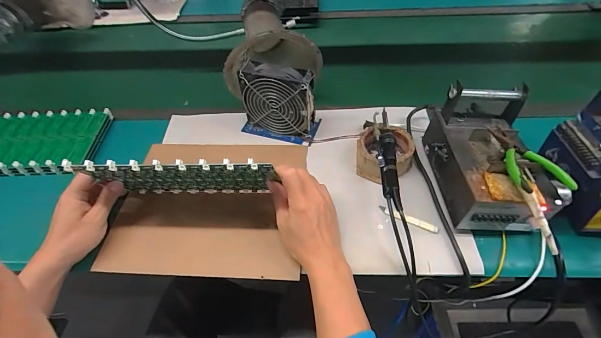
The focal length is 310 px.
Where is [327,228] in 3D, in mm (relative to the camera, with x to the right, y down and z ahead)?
(34, 74, 379)

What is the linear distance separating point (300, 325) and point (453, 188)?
1.125 feet

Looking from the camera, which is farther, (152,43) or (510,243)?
(152,43)

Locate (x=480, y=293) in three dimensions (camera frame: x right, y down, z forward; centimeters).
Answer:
(46.9, 32.5, 79.8)

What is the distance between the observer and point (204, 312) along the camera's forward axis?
2.003 ft

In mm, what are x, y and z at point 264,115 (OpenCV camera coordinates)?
(-63, -93, 536)

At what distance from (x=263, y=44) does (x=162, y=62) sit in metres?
0.334

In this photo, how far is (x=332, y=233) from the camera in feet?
1.254

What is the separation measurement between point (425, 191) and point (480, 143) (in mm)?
101

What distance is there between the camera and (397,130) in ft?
1.630

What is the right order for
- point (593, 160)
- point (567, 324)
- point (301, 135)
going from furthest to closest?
point (567, 324)
point (301, 135)
point (593, 160)

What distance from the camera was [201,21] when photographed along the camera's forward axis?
0.866 metres

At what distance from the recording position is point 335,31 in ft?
2.743

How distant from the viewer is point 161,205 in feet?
1.552

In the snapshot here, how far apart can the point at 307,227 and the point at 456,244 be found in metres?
0.211

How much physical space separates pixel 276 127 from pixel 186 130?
0.185 m

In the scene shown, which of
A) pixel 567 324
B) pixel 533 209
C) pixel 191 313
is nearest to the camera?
pixel 533 209

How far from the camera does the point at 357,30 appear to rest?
837mm

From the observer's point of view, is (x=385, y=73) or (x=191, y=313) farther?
(x=385, y=73)

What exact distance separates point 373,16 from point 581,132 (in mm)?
594

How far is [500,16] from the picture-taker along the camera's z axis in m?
0.829

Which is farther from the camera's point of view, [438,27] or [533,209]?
[438,27]

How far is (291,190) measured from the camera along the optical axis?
36.8 cm
